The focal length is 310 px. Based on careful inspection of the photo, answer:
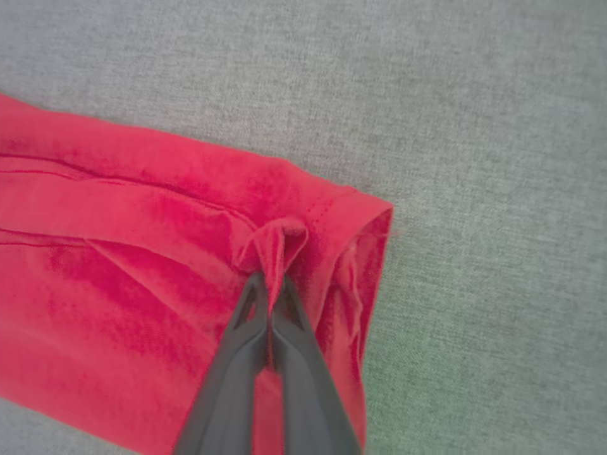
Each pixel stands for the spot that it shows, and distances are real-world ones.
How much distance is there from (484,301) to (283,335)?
0.081 metres

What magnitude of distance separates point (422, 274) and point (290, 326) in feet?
0.207

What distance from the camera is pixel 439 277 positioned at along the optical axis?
0.392 ft

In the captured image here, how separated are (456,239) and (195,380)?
10.9 centimetres

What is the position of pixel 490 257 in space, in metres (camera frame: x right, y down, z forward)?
(0.066, 0.011, 0.119)

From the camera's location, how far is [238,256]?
0.353 ft

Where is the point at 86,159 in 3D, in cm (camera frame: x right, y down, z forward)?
(-9.0, -2.8, 12.0)

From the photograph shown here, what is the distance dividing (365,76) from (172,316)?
0.121m

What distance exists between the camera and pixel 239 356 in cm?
6.7

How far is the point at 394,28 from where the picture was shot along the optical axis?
12.9 cm

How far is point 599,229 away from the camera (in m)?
0.118

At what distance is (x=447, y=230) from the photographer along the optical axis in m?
0.121

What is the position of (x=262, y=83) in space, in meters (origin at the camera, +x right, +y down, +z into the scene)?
(-0.017, -0.060, 0.129)

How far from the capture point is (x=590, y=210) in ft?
0.390

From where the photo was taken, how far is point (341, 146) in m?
0.125

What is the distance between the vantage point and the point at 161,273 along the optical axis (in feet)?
0.375

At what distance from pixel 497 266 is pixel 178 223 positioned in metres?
0.116

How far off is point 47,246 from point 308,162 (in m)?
0.118
